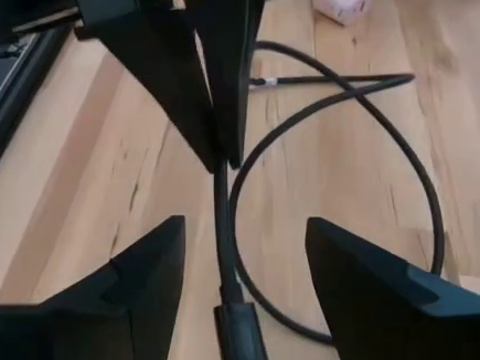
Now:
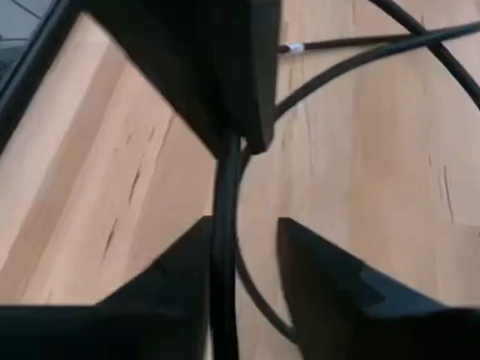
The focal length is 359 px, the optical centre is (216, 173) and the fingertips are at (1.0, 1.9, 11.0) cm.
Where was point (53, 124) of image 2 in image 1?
[49, 139]
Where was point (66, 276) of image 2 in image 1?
[73, 274]
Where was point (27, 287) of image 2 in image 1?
[36, 284]
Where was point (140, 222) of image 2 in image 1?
[142, 226]
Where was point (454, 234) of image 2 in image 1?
[398, 234]
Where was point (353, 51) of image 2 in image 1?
[318, 88]
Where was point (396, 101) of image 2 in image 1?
[353, 132]
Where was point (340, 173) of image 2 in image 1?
[311, 188]
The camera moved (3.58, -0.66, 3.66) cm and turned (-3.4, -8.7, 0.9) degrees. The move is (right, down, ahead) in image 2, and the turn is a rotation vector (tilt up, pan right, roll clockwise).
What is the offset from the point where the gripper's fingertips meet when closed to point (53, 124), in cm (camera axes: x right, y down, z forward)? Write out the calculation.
In image 1: (49, 139)
Lens distortion: small
Corrected for the turn = (49, 139) rotated by (3.4, 8.7, -0.9) degrees = (110, 122)
Shift in x = 110 - 53 = 57 px
Pixels from centre = 110 - 216 = -106 px
Depth = (focal length * move right - pixels from centre * move ahead) / shift = (359 * 3.58 - (-106) * 3.66) / 57 = (1285.22 - (-387.96)) / 57 = 1673.18 / 57 = 29.4 cm
Right of the camera = (x - centre x) * depth / focal length = (53 - 216) * 29.4 / 359 = -13.3 cm
Down from the camera = (y - centre y) * depth / focal length = (124 - 173) * 29.4 / 359 = -4.0 cm
Offset = (right, down, depth) - fingertips = (-13.3, -4.0, 29.4) - (1.0, 1.9, 11.0) = (-14.3, -5.9, 18.4) cm
Is that point where the fingertips would close? no
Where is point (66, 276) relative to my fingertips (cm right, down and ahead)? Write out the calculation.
In image 1: (73, 274)
Lens distortion: small
Corrected for the turn = (73, 274) rotated by (3.4, 8.7, -0.9) degrees = (136, 249)
Shift in x = 136 - 66 = 70 px
Pixels from centre = 136 - 216 = -80 px
Depth = (focal length * move right - pixels from centre * move ahead) / shift = (359 * 3.58 - (-80) * 3.66) / 70 = (1285.22 - (-292.8)) / 70 = 1578.02 / 70 = 22.5 cm
Right of the camera = (x - centre x) * depth / focal length = (66 - 216) * 22.5 / 359 = -9.4 cm
Down from the camera = (y - centre y) * depth / focal length = (276 - 173) * 22.5 / 359 = 6.5 cm
Offset = (right, down, depth) - fingertips = (-9.4, 6.5, 22.5) - (1.0, 1.9, 11.0) = (-10.4, 4.6, 11.5) cm
Is that point where the fingertips would close? no
